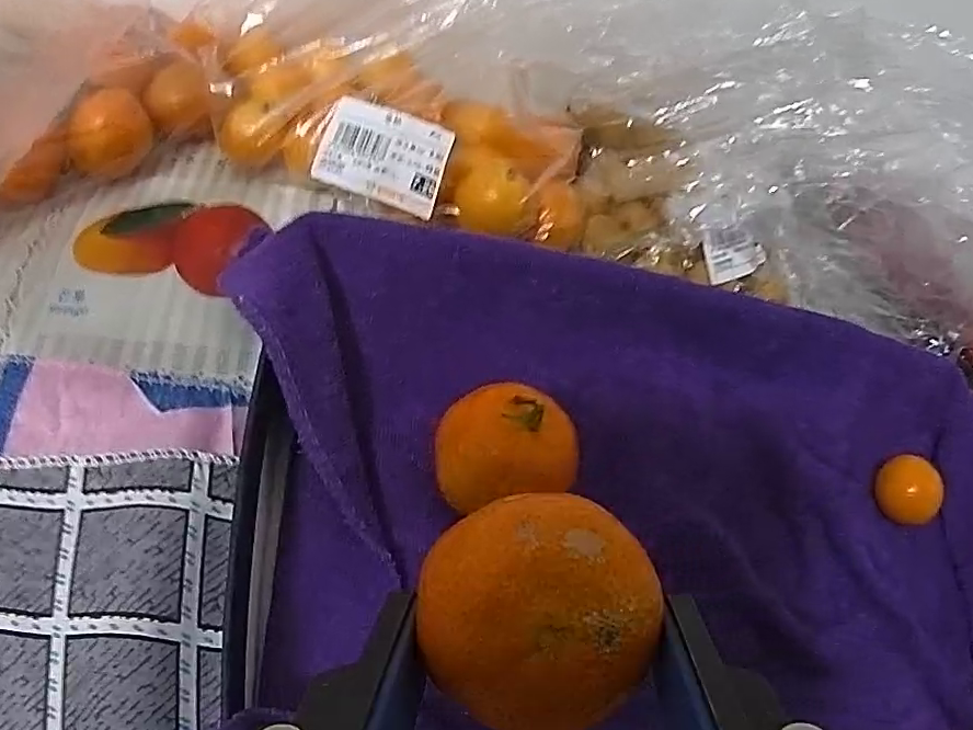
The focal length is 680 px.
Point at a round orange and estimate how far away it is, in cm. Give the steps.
Position in the image: (504, 438)
Edges: (435, 458), (574, 427)
Apparent span = sqrt((574 - 435)^2 + (458 - 427)^2) = 142 px
Actual span ≈ 4.1 cm
Depth = focal length * actual span / apparent span = 680 * 4.1 / 142 = 19.6 cm
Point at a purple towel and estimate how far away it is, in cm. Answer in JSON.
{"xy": [735, 424], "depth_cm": 26.6}
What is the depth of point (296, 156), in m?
0.25
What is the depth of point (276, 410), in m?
0.18
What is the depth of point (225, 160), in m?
0.26
